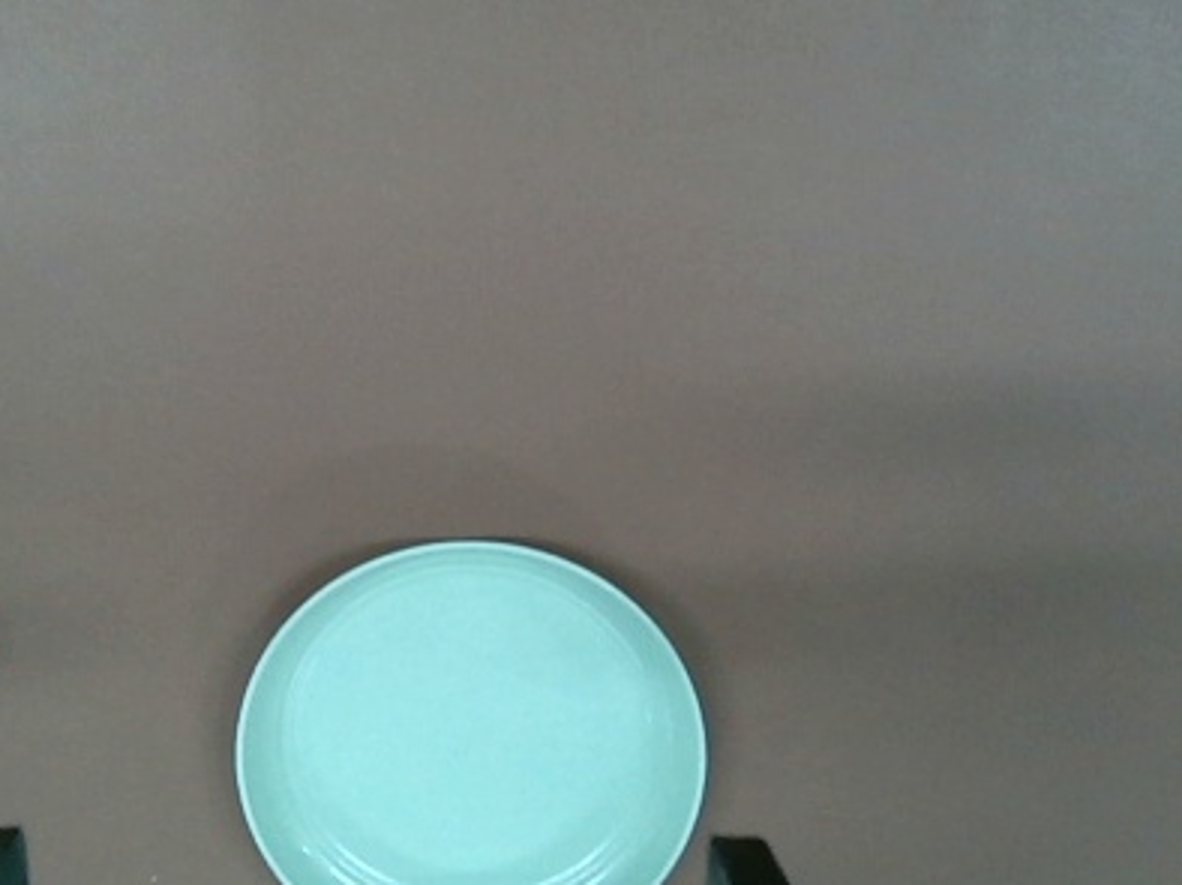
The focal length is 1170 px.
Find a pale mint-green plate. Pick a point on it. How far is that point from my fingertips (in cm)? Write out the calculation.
Where the fingertips would meet: pixel (377, 862), depth ≈ 16.4 cm
Pale mint-green plate: pixel (469, 751), depth ≈ 50.9 cm
Ahead = object depth - fingertip depth = 50.9 - 16.4 = 34.5 cm
Right of the fingertips ≈ 1.7 cm
Down from the fingertips ≈ 7.7 cm
Distance = sqrt(ahead^2 + right^2 + down^2) = sqrt(34.5^2 + 1.7^2 + 7.7^2) = 35.4 cm
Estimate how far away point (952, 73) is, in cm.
44.7
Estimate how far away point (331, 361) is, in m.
0.48
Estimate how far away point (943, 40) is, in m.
0.45
